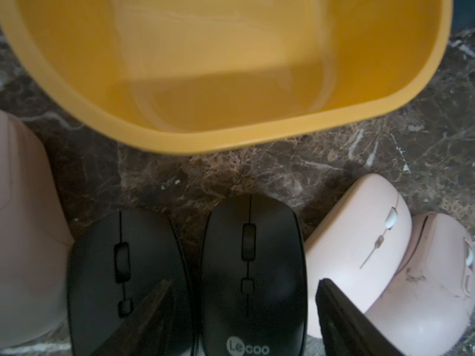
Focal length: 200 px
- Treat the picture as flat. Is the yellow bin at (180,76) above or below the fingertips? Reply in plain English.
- In the picture, the yellow bin at (180,76) is above the fingertips.
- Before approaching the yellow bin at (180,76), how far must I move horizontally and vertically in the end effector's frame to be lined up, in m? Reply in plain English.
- Shift 0.040 m left and 0.085 m up.
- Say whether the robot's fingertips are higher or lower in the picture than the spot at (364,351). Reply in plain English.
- The robot's fingertips are higher in the picture.
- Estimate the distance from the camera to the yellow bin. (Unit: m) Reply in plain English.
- Looks like 0.124 m.
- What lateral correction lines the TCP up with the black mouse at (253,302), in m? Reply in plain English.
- Should be 0.004 m right.
